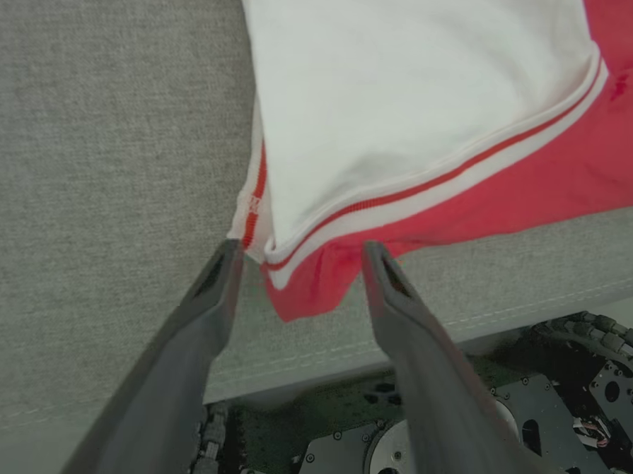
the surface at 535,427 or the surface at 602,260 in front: The surface at 602,260
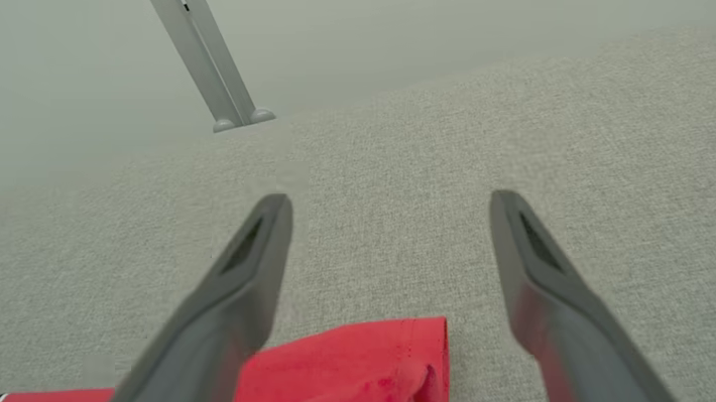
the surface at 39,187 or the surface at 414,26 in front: The surface at 39,187
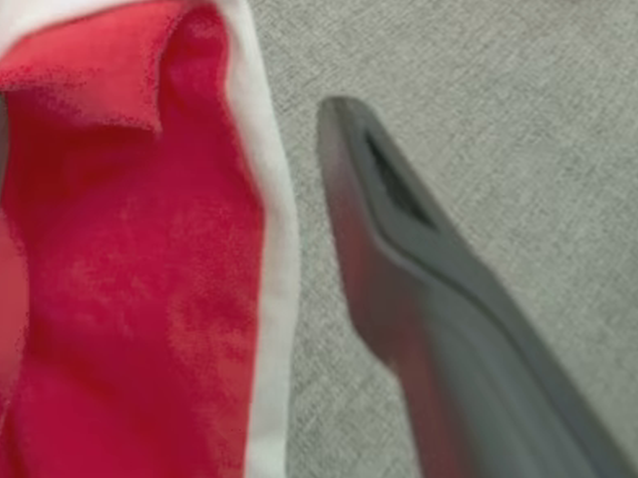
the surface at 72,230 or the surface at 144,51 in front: The surface at 144,51
